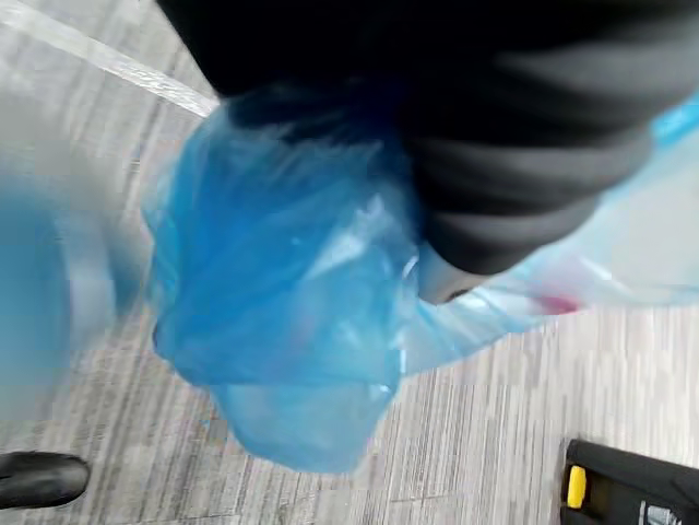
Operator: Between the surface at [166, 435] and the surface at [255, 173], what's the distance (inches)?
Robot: Approx. 24.1 inches
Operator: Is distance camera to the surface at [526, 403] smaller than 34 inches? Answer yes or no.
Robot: No
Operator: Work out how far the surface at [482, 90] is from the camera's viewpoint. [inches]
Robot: Approx. 1.7 inches
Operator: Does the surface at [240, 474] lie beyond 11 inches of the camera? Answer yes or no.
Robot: Yes
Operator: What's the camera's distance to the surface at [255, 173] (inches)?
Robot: Approx. 3.1 inches
